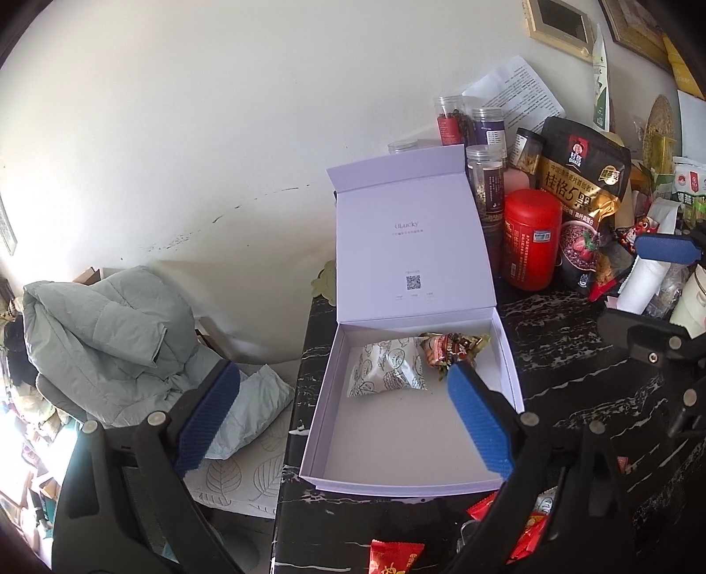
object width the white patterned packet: 6 cm
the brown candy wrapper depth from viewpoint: 30 cm
